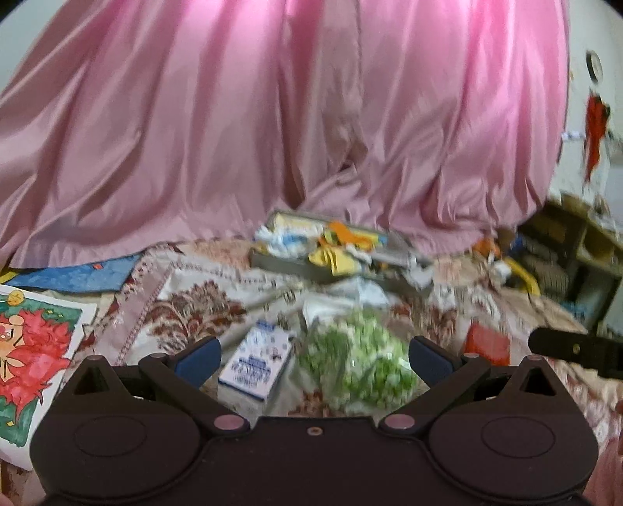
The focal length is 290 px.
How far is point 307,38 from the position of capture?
57.6 centimetres

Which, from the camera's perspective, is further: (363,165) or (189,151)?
(363,165)

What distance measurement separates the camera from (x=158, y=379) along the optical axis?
0.074m

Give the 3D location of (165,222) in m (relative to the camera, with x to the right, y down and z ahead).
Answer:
(-0.334, -0.104, 0.589)

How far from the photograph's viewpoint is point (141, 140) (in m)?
0.501

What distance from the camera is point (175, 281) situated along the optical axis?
0.427 meters

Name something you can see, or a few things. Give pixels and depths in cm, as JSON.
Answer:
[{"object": "green-filled bag", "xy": [358, 362], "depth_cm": 29.6}]

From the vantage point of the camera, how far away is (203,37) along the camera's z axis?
1.646ft

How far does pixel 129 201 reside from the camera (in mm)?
497

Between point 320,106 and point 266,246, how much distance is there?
15.73 inches

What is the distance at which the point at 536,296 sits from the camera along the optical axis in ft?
1.983

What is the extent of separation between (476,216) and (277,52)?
0.764 meters

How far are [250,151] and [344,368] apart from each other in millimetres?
586

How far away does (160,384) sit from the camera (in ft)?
0.236

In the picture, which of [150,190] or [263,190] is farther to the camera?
[263,190]

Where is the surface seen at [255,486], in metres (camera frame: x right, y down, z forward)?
(-0.011, 0.039, 0.041)

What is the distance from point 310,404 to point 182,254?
0.355 m
